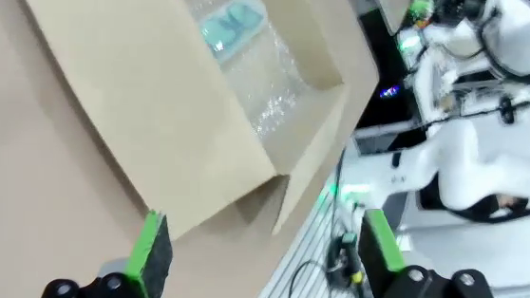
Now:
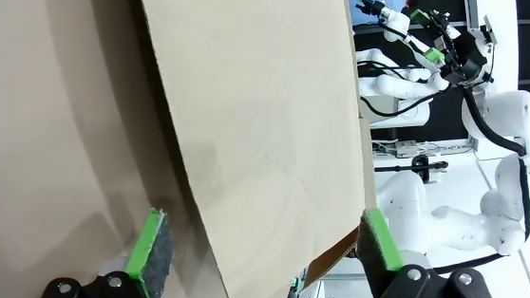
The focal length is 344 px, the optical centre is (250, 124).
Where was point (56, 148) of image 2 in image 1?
[55, 158]
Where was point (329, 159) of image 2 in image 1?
[213, 140]
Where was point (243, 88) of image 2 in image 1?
[134, 113]
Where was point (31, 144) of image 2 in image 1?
[43, 159]
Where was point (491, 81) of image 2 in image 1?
[501, 15]
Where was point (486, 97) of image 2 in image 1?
[501, 33]
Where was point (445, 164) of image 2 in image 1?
[529, 104]
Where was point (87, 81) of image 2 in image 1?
[66, 126]
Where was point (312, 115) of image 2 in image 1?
[188, 116]
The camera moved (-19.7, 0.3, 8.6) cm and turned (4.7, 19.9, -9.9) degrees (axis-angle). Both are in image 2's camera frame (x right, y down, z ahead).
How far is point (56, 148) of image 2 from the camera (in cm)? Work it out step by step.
Same point in image 1: (55, 158)
Lens distortion: too large to triangulate
Estimated depth ≈ 11.6 cm
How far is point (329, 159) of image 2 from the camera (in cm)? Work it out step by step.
Same point in image 1: (213, 140)
Lens distortion: small
Without the rotation = (213, 140) rotated by (-4.7, -19.9, 9.9) degrees = (77, 153)
Parallax in x = 77 − 329 = -252 px
Pixels from centre = 77 − 250 = -173 px
Depth = (focal length × move right − pixels from centre × move ahead) ÷ parallax = (344 × (-19.7) − (-173) × 8.6) ÷ (-252) = (-6776.8 − (-1487.8)) ÷ (-252) = -5289 ÷ (-252) = 21.0 cm
